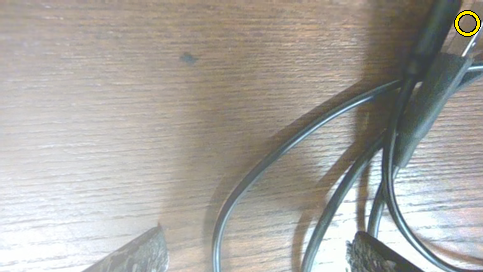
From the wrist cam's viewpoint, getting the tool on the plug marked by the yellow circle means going up.
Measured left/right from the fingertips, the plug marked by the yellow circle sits fifty-five millimetres right.
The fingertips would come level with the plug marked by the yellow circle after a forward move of seven millimetres.
